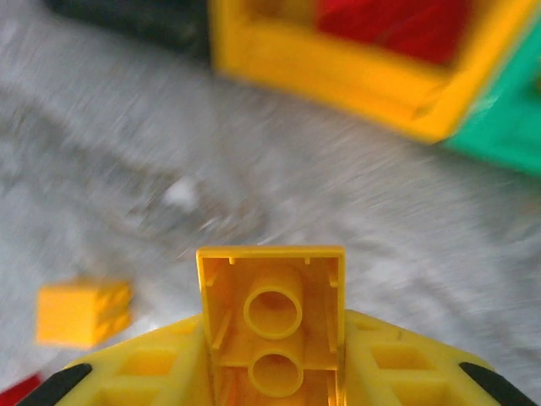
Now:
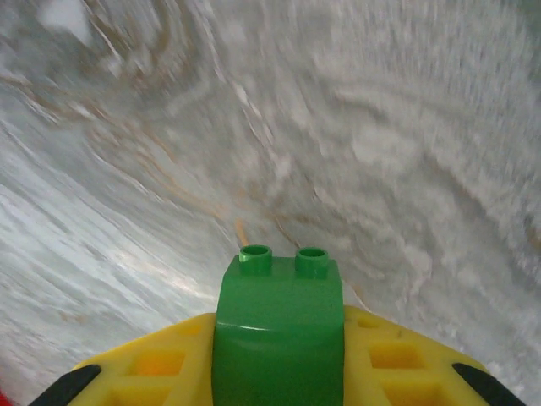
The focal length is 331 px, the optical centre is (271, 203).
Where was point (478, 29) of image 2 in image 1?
[440, 198]
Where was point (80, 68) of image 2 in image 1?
[189, 226]
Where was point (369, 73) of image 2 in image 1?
[377, 226]
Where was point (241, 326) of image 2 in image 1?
moved
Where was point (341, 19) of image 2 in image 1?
[356, 194]
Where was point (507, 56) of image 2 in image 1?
[460, 214]
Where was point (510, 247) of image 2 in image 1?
[483, 335]
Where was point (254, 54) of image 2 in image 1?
[302, 216]
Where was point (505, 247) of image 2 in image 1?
[480, 335]
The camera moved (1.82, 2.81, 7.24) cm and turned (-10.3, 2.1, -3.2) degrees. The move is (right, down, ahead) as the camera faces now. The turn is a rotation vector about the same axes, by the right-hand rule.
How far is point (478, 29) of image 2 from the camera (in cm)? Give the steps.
In image 1: (440, 198)
Lens distortion: small
Without the rotation = (440, 198) rotated by (10.3, -2.1, 3.2) degrees = (429, 148)
Parallax in y = 148 − 29 = 119 px
Pixels from centre = 148 − 203 = -55 px
Depth = (focal length × move down − pixels from centre × move ahead) ÷ parallax = (331 × 2.81 − (-55) × 7.24) ÷ 119 = (930.11 − (-398.2)) ÷ 119 = 1328.31 ÷ 119 = 11.2 cm
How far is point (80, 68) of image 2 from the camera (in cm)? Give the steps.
In image 1: (189, 226)
Lens distortion: small
Without the rotation = (189, 226) rotated by (10.3, -2.1, 3.2) degrees = (176, 161)
Parallax in x = 176 − 80 = 96 px
Pixels from centre = 176 − 271 = -95 px
Depth = (focal length × move right − pixels from centre × move ahead) ÷ parallax = (331 × 1.82 − (-95) × 7.24) ÷ 96 = (602.42 − (-687.8)) ÷ 96 = 1290.22 ÷ 96 = 13.4 cm
